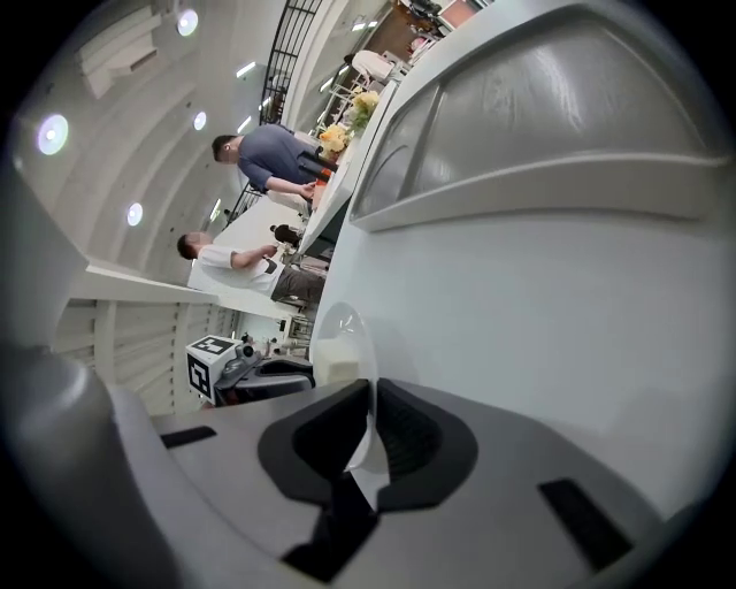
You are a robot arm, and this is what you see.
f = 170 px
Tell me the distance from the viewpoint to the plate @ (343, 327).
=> 0.164 m
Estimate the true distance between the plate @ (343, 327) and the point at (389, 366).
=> 0.056 m
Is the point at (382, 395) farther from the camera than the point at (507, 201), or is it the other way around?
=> the point at (382, 395)
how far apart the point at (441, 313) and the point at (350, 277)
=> 0.182 m
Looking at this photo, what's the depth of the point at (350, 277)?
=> 0.270 m
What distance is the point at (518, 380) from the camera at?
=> 0.061 m
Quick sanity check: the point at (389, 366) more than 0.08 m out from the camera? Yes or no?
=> yes
